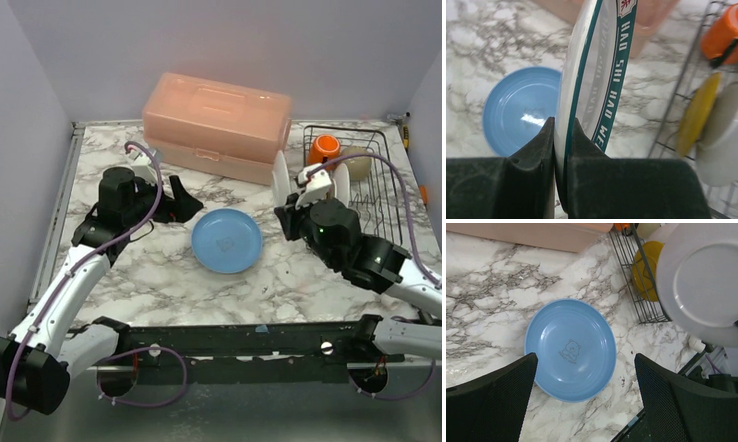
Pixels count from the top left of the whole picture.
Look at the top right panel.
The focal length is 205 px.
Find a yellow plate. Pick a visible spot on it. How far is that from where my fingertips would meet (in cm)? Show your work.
Where the fingertips would meet: pixel (564, 122), depth ≈ 14.9 cm
Yellow plate: pixel (697, 112), depth ≈ 28.0 cm
Ahead = object depth - fingertip depth = 28.0 - 14.9 = 13.1 cm
Right of the fingertips ≈ 18.0 cm
Down from the fingertips ≈ 0.4 cm
Straight-line distance = sqrt(ahead^2 + right^2 + down^2) = sqrt(13.1^2 + 18.0^2 + 0.4^2) = 22.3 cm
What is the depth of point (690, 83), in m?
0.434
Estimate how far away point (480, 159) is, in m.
0.034
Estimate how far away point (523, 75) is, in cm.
42.7
